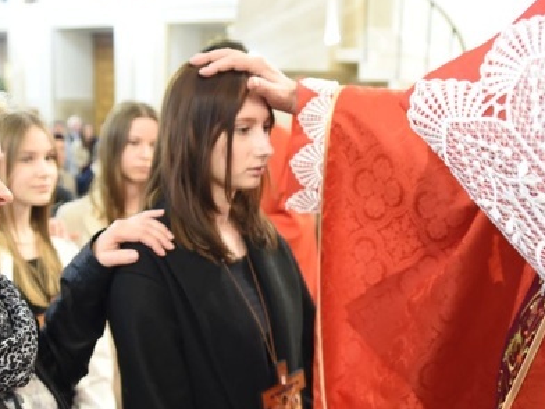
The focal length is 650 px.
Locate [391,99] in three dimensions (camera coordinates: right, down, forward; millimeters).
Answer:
(213, -186, 1185)

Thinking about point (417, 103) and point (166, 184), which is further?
point (166, 184)

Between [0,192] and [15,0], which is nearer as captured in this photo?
[0,192]

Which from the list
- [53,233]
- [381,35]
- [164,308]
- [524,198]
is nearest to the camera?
[524,198]

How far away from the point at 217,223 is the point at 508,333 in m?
0.78

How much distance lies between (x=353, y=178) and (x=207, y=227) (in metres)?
0.48

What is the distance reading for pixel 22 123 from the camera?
233cm

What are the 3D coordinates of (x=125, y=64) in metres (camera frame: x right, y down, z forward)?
(-2.46, -2.32, 11.03)

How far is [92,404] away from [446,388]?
133 cm

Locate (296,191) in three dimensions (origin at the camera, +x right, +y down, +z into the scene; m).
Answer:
(0.05, -0.02, 1.22)

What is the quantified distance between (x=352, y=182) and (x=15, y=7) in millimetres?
8916

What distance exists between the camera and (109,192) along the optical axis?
298cm

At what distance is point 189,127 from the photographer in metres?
1.54

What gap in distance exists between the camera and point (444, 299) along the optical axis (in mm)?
1100

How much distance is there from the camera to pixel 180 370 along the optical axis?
142 cm

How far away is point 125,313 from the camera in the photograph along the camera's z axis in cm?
140

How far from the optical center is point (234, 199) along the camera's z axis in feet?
5.53

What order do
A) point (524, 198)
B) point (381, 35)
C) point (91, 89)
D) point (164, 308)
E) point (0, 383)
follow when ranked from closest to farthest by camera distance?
1. point (524, 198)
2. point (0, 383)
3. point (164, 308)
4. point (381, 35)
5. point (91, 89)

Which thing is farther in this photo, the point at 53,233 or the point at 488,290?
the point at 53,233

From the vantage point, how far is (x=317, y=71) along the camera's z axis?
797 cm

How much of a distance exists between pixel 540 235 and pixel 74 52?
1141 cm

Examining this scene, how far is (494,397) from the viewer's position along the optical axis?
110 centimetres

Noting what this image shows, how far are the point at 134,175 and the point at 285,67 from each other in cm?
532
